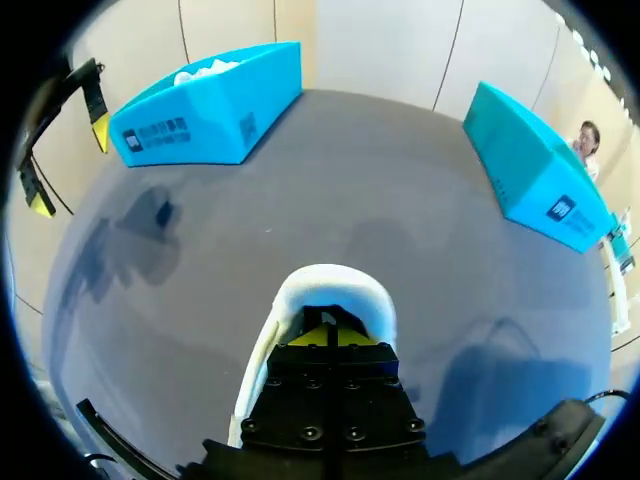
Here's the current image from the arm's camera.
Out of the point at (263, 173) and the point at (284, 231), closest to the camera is the point at (284, 231).
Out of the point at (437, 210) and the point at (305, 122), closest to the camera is the point at (437, 210).
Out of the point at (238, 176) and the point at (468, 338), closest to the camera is the point at (468, 338).
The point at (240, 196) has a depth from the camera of 238 mm.
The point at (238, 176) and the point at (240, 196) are 41 mm apart.
